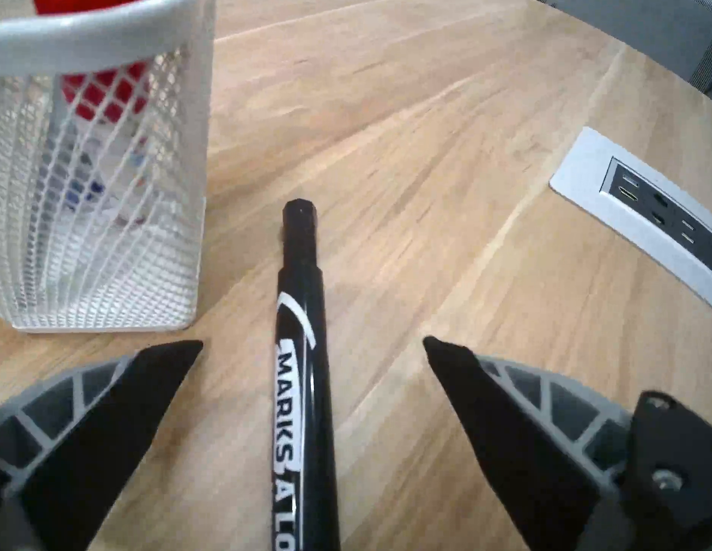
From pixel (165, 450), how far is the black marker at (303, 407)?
47 mm
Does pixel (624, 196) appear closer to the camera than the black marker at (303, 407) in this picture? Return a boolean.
false
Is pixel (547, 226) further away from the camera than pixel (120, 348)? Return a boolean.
true
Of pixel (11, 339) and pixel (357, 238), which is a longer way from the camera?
pixel (357, 238)
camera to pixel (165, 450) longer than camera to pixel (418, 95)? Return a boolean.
false
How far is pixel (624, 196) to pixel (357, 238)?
196 mm
